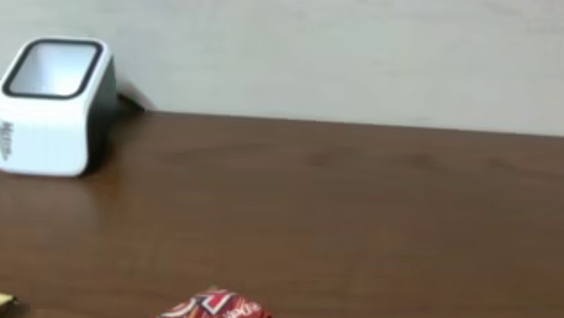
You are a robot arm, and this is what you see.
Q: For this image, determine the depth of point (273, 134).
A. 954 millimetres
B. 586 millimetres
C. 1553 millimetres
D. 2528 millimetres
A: B
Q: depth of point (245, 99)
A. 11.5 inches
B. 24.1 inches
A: B
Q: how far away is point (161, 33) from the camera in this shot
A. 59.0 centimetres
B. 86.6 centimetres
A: A
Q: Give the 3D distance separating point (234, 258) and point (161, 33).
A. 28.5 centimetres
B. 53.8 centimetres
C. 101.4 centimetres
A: A
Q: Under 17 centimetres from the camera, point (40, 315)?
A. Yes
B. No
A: B
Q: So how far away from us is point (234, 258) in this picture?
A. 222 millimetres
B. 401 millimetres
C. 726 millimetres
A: B
